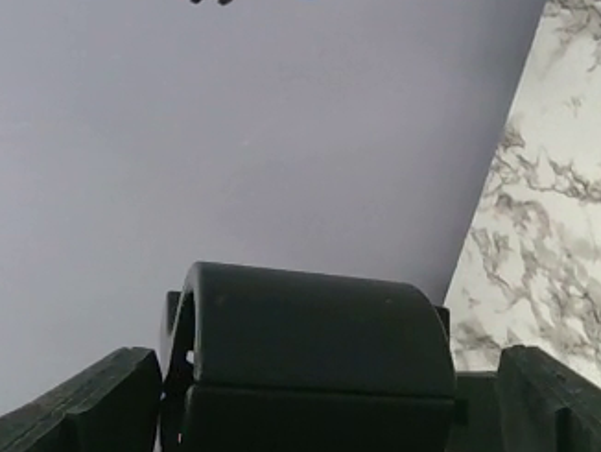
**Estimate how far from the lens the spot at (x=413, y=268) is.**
28 inches

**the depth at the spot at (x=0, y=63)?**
23 inches

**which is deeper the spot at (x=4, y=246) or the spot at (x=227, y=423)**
the spot at (x=4, y=246)

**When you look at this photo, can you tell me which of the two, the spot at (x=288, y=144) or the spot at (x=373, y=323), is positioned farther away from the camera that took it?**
the spot at (x=288, y=144)

